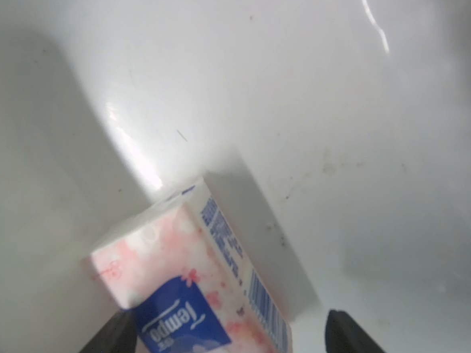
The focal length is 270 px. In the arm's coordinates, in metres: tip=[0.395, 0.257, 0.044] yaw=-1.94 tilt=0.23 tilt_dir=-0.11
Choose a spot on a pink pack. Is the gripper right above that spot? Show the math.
Pink pack: pixel (172, 265)
Where the gripper would land: (230, 325)
Offset right in the picture ≈ -0.019 m
Offset up in the picture ≈ 0.022 m
Picture right, in the arm's axes = (cos(yaw), sin(yaw)) = (cos(-1.94), sin(-1.94)) = (-0.361, -0.933)
Picture up, in the arm's axes = (-sin(yaw), cos(yaw)) = (0.933, -0.361)
Move = offset right × picture right + offset up × picture up = -0.019 × (-0.361, -0.933) + 0.022 × (0.933, -0.361) = (0.027, 0.010) m
Target = tip + move = (0.395, 0.257) + (0.027, 0.010) = (0.422, 0.267) m
Distance to move = √(0.027² + 0.010²) = 0.029 m
Lined up (within 0.02 m)? 0.029 ≥ 0.02, so no
